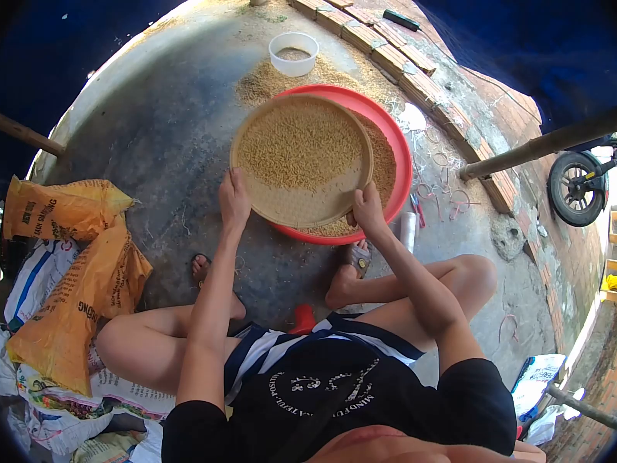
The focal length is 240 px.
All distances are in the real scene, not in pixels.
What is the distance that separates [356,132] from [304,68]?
49.1 centimetres

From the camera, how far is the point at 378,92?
773 mm

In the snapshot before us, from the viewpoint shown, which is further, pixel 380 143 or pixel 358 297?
pixel 380 143

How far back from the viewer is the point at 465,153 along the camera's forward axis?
73.8 cm

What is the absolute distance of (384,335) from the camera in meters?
0.416

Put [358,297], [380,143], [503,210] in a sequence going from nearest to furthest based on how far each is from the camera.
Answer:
[358,297], [380,143], [503,210]

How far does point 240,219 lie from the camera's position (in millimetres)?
391

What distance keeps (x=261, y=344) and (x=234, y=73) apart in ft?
3.000

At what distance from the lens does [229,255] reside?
388mm

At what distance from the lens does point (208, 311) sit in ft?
1.139

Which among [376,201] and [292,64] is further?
[292,64]

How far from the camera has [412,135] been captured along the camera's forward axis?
0.755 meters

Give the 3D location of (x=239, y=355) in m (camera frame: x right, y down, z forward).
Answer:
(-0.133, 0.236, 0.396)

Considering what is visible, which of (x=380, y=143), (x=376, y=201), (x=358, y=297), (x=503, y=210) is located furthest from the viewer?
(x=503, y=210)

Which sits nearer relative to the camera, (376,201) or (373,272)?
(376,201)

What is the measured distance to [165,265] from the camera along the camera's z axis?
2.152 feet

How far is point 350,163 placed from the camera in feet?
1.462

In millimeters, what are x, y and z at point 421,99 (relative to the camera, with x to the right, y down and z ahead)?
(427, -506, 728)

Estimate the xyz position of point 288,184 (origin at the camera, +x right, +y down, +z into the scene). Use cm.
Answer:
(-3.7, -8.6, 43.2)

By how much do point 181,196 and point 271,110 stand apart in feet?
1.423

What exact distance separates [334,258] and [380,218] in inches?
12.90

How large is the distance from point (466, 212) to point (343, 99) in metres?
0.601

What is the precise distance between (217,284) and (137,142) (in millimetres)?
729
